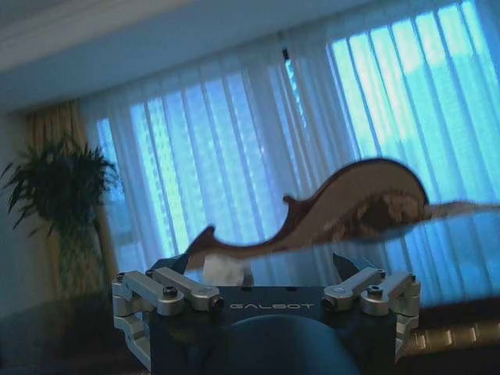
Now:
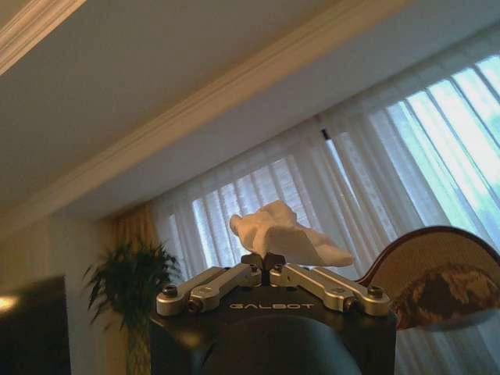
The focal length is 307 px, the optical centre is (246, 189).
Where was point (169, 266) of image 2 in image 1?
[106, 173]
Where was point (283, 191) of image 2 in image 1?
[235, 106]
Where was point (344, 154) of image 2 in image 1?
[302, 79]
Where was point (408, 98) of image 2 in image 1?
[371, 32]
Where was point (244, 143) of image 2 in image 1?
[201, 47]
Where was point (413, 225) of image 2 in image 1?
[351, 153]
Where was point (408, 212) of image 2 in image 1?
[350, 144]
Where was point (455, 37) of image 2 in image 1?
out of view
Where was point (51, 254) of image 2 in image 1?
out of view
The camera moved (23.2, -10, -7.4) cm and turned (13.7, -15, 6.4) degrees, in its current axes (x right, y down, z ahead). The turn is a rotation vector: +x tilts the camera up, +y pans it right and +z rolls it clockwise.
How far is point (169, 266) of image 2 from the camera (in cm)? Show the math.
Match in image 1: (106, 173)
Lens distortion: small
With the camera's turn undone = (106, 173) rotated by (-13.7, 15, -6.4) degrees = (196, 256)
Disparity in x = 196 - 169 = 27 px
Pixels from centre = 196 - 246 = -50 px
Depth = (focal length * move right - pixels from centre * move ahead) / disparity = (307 * 23.2 - (-50) * (-7.4)) / 27 = (7122.4 - 370) / 27 = 6752.4 / 27 = 250.1 cm
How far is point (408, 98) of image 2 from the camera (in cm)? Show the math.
Match in image 1: (371, 32)
Lens distortion: small
With the camera's turn undone = (371, 32) rotated by (-13.7, 15, -6.4) degrees = (443, 84)
Disparity in x = 443 - 408 = 35 px
Pixels from centre = 443 - 246 = 197 px
Depth = (focal length * move right - pixels from centre * move ahead) / disparity = (307 * 23.2 - 197 * (-7.4)) / 35 = (7122.4 - (-1457.8)) / 35 = 8580.2 / 35 = 245.1 cm
